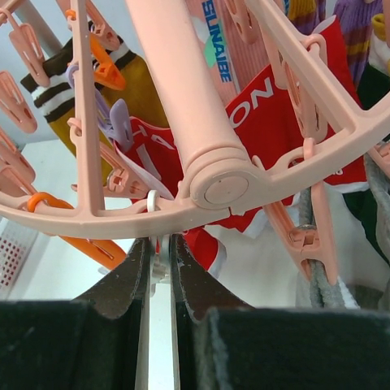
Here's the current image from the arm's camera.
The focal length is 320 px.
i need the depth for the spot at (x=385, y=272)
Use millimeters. The distance between the lens and the spot at (x=385, y=272) is 391 millimetres.
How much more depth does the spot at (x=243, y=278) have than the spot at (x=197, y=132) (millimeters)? The front-to-back separation from the spot at (x=197, y=132) back to the spot at (x=243, y=278) is 321 millimetres.
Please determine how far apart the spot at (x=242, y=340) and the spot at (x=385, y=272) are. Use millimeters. Straight-line distance, the spot at (x=242, y=340) to the spot at (x=385, y=272): 427 millimetres.
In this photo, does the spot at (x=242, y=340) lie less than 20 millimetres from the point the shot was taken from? No.
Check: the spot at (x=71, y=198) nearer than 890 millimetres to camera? Yes.
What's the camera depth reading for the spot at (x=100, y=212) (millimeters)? The distance from the camera to the spot at (x=100, y=212) is 129 millimetres.
